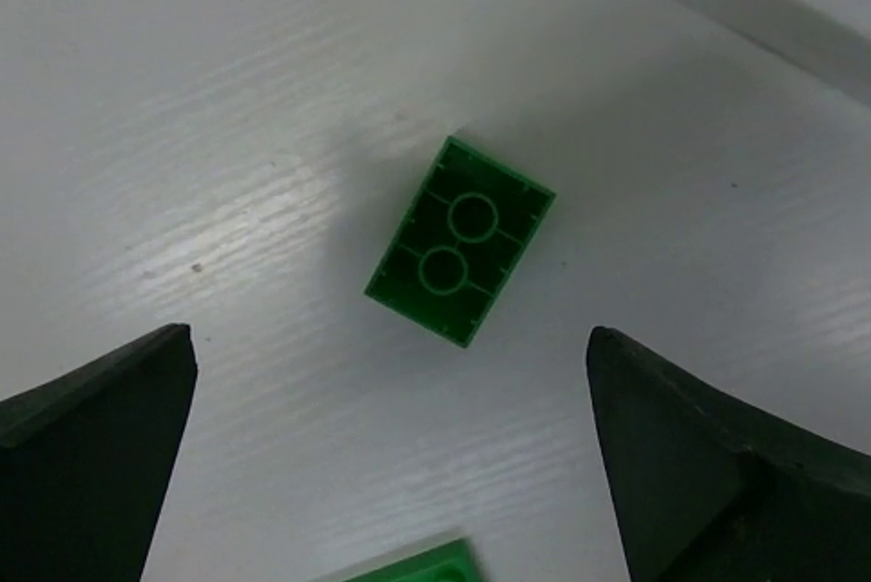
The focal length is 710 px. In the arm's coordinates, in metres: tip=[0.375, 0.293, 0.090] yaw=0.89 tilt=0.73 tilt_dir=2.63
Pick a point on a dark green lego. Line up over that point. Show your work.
Dark green lego: pixel (475, 214)
Going straight down, the gripper lands at: (421, 300)
Error right in the picture: about 0.014 m
Error up in the picture: about 0.023 m
Picture right, in the arm's axes = (cos(yaw), sin(yaw)) = (cos(0.89), sin(0.89)) = (0.629, 0.777)
Picture up, in the arm's axes = (-sin(yaw), cos(yaw)) = (-0.777, 0.629)
Move = error right * picture right + error up * picture up = 0.014 * (0.629, 0.777) + 0.023 * (-0.777, 0.629) = (-0.009, 0.025) m
New position = tip + move = (0.375, 0.293) + (-0.009, 0.025) = (0.366, 0.318) m
Length of the move = sqrt((-0.009)^2 + 0.025^2) = 0.027 m
Already lined up (within 0.02 m)? 0.027 >= 0.02, so no
